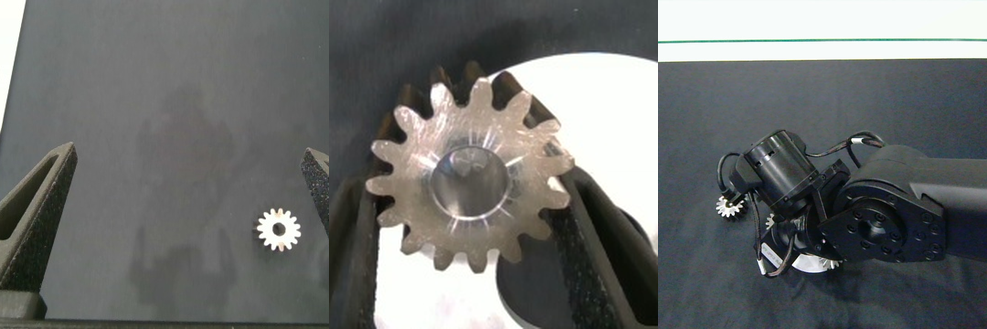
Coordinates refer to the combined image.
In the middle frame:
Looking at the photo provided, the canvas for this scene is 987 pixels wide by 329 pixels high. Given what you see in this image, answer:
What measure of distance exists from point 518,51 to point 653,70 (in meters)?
0.04

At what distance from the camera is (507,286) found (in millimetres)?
171

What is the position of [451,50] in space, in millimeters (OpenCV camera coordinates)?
(-14, -35, 156)

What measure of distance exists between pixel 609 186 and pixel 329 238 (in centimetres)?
9.7

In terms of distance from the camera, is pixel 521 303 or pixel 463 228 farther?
pixel 521 303

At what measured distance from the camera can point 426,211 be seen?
4.11 inches

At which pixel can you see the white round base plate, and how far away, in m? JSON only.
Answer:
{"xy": [642, 106], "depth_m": 0.158}

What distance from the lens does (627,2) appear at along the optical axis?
0.517ft

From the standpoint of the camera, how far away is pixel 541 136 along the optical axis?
103 millimetres

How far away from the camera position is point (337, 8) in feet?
0.50

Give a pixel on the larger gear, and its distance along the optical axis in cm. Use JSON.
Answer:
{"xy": [468, 188], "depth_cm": 10.5}

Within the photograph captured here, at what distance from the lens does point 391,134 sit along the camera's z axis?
104 millimetres

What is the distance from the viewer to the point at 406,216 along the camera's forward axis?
0.10m

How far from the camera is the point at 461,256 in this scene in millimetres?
164

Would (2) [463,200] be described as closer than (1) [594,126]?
Yes

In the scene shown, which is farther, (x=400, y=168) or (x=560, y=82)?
(x=560, y=82)

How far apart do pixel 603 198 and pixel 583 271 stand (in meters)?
0.02

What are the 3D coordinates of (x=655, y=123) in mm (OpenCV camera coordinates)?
(47, -12, 159)

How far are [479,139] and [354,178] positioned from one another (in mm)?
30
